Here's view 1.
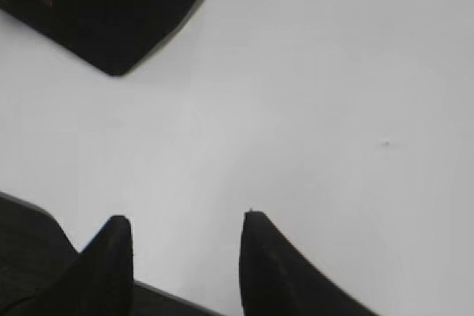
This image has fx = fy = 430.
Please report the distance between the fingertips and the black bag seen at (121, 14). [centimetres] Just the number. 28.4
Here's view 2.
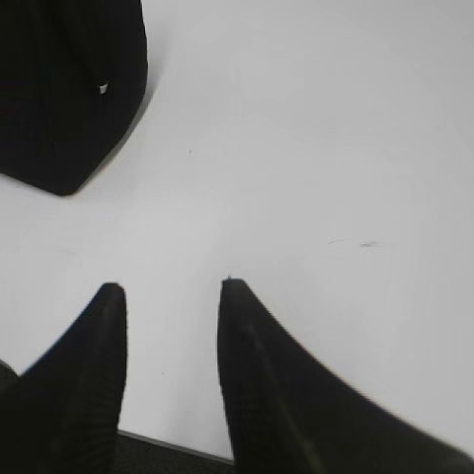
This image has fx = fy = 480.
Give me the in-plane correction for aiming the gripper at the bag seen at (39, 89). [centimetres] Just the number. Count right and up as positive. -9.0, 1.4
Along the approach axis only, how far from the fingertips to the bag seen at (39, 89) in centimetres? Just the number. 25.1
